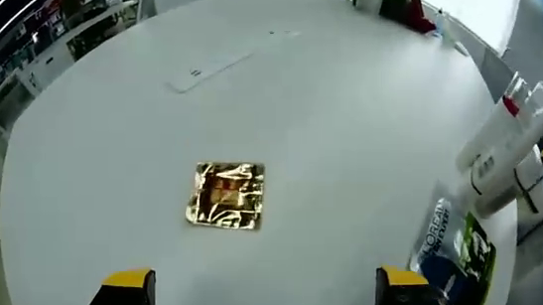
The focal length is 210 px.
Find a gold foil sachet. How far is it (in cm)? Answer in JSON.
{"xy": [226, 200], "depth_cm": 17.9}
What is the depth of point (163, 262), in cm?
15.1
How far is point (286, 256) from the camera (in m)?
0.154
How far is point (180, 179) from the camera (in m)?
0.190
